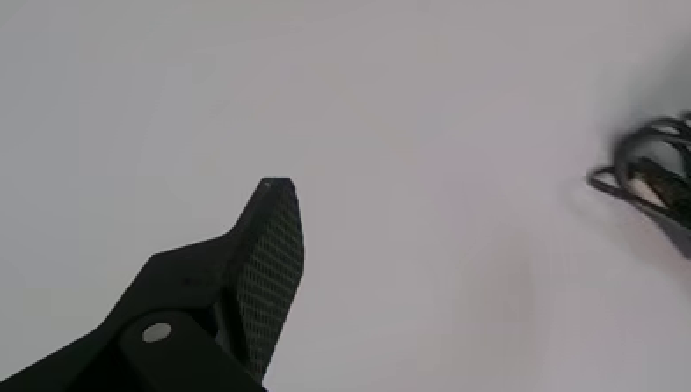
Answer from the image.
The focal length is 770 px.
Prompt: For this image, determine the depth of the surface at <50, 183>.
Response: 10.8 in

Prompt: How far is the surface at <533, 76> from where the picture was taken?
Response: 10.2 in

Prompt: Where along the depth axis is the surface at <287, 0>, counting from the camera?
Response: 10.8 in

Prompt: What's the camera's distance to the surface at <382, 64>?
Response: 10.5 in

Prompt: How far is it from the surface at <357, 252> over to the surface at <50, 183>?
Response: 4.1 in

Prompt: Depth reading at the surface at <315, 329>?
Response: 10.3 in

